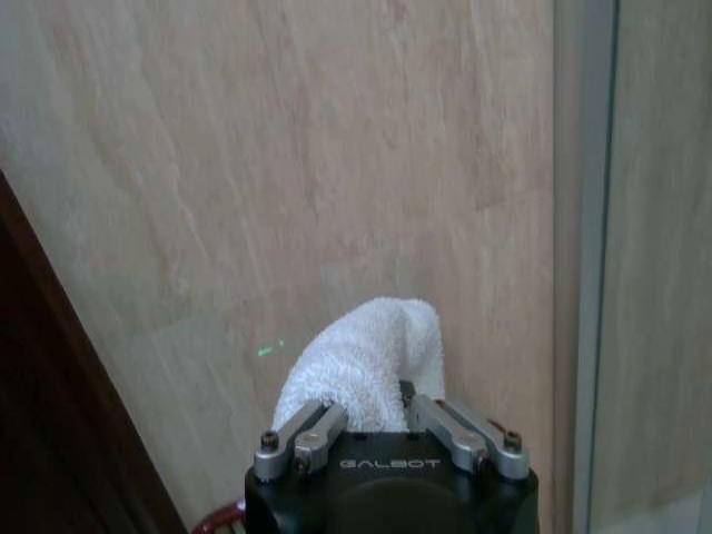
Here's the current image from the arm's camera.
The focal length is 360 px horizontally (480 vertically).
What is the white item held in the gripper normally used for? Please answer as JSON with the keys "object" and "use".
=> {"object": "towel", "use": "drying or wiping things"}
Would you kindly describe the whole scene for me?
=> A black gripper with silver-grey linkages is holding a white, fluffy towel in front of a large beige surface with streaky, stone-like veining. A dark brown surface is at the lower left, and a grey vertical frame with a panel beside it runs along the right side. Small bright green marks can be seen to the left of the towel.
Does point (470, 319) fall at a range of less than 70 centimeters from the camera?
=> Yes.
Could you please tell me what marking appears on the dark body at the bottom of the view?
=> The word "GALBOT" is printed on it in light letters.
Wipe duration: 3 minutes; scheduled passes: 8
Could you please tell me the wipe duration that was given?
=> 3 minutes
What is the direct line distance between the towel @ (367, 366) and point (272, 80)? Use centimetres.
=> 22.6
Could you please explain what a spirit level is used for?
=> A spirit level is used to check whether a surface is perfectly horizontal or vertical.
